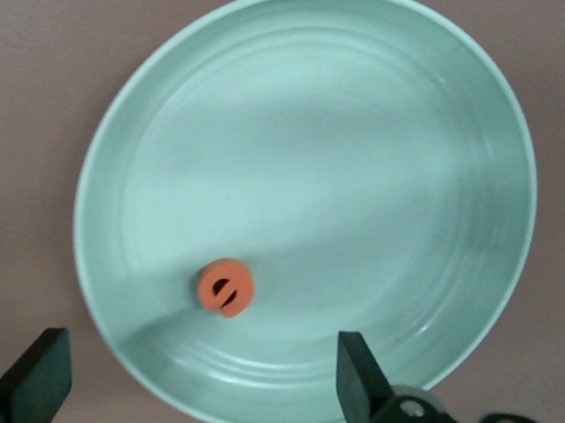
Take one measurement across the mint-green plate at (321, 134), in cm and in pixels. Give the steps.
True span ≈ 19.5 cm
Edge pixels: (88, 303), (520, 110)
Apparent span = √((520 − 88)² + (303 − 110)²) = 473 px
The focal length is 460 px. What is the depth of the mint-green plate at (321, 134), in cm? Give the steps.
Distance from the camera = focal length × true span ÷ apparent span = 460 × 19.5 ÷ 473 = 19.0 cm
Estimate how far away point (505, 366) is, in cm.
25.0
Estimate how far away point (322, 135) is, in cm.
20.3
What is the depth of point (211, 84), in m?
0.188
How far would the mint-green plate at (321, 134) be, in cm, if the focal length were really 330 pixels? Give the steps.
Distance from the camera = focal length × true span ÷ apparent span = 330 × 19.5 ÷ 473 = 13.6 cm
